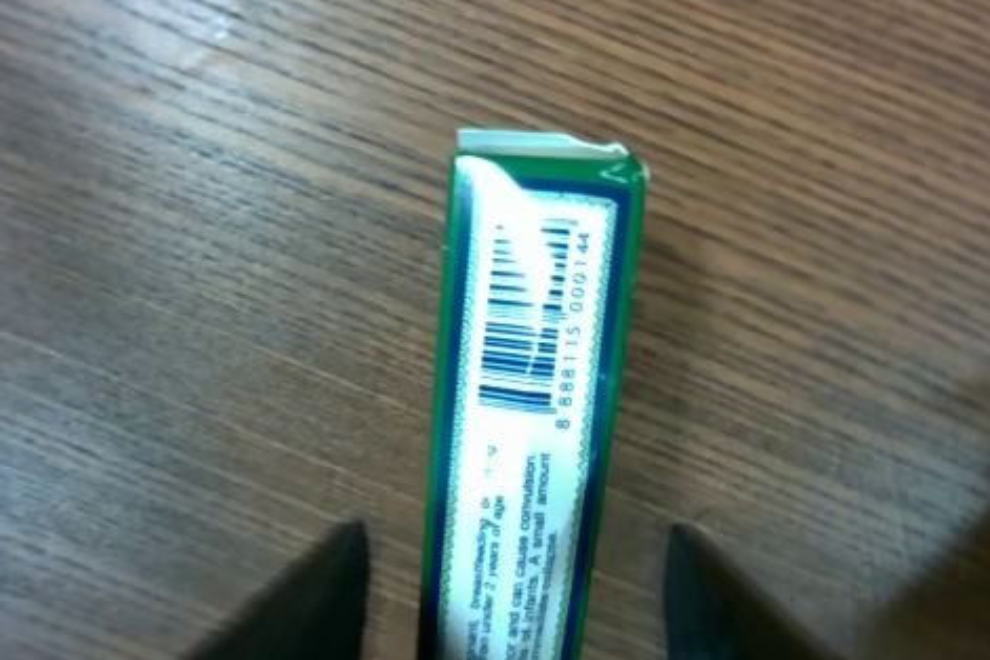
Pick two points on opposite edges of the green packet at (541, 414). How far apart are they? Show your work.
True size ≈ 2.1 cm
Endpoints: (435, 403), (613, 422)
Apparent size = √((613 − 435)² + (422 − 403)²) = 179 px
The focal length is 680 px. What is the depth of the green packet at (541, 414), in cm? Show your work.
Distance from the camera = focal length × true size ÷ apparent size = 680 × 2.1 ÷ 179 = 8.0 cm
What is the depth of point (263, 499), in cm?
12.2
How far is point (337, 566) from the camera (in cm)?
7.8
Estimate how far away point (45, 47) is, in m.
0.118
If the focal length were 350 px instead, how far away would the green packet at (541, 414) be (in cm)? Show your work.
Distance from the camera = focal length × true size ÷ apparent size = 350 × 2.1 ÷ 179 = 4.1 cm
